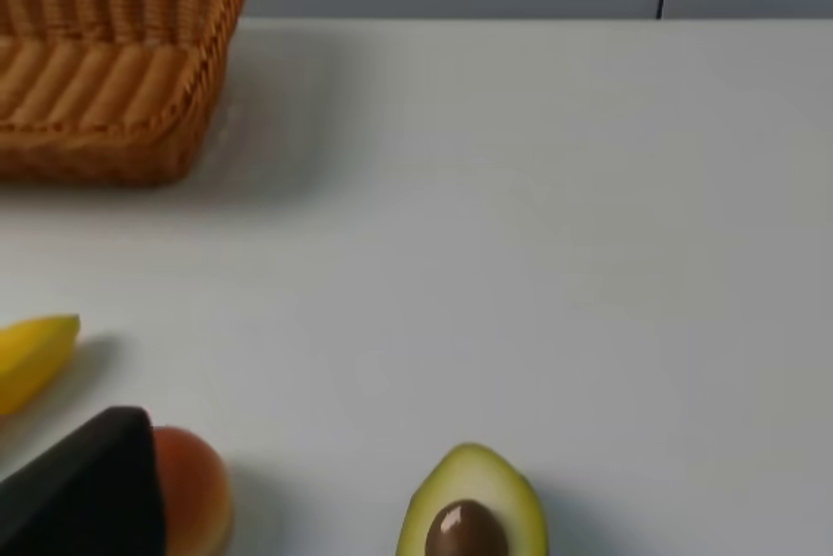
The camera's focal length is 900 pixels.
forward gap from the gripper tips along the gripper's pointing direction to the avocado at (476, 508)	194 mm
